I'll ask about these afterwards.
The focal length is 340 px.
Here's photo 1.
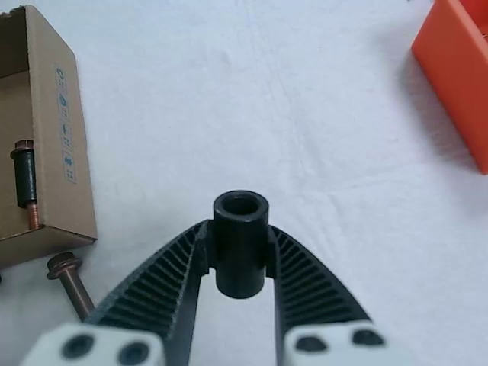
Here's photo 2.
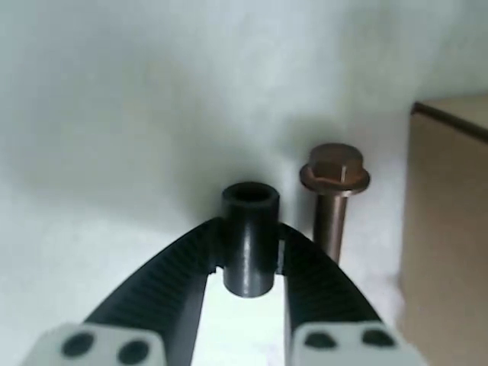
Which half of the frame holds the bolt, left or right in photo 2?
Right

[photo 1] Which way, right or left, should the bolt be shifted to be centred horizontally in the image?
Right

